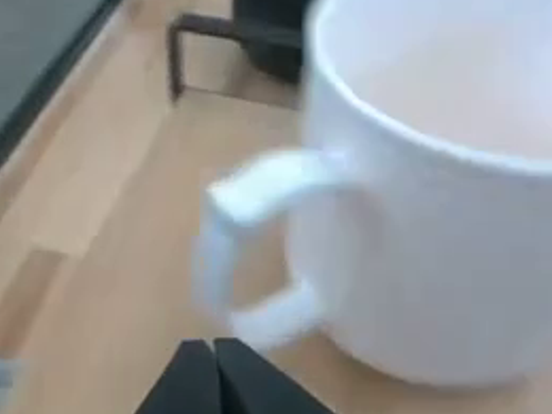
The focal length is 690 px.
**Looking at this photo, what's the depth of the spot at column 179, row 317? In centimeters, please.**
about 20.6 centimeters

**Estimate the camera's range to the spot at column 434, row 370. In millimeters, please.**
about 192 millimeters

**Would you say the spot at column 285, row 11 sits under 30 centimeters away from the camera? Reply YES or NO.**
NO

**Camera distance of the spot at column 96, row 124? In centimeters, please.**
about 49.8 centimeters

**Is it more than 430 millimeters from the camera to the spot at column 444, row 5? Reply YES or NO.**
NO

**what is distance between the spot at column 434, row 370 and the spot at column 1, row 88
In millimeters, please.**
about 1873 millimeters

